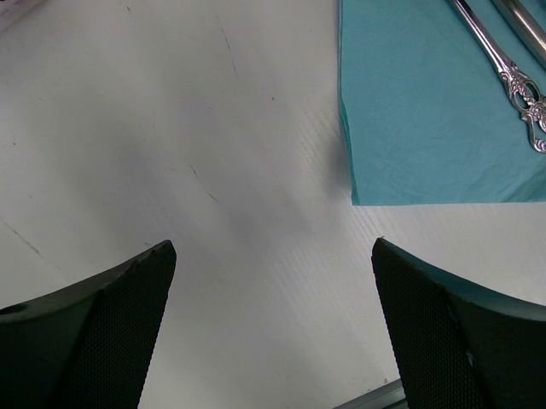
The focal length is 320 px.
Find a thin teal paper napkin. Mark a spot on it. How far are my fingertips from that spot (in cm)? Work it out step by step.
Where the fingertips would meet: at (268, 248), depth ≈ 14.9 cm
Thin teal paper napkin: at (435, 132), depth ≈ 18.3 cm
Forward = object depth - fingertip depth = 18.3 - 14.9 = 3.4 cm
Right of the fingertips ≈ 9.7 cm
Down from the fingertips ≈ -6.4 cm
Straight-line distance = √(forward² + right² + down²) = √(3.4² + 9.7² + (-6.4)²) = 12.1 cm
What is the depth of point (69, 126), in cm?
18.8
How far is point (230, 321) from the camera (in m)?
0.218
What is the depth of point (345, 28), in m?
0.172
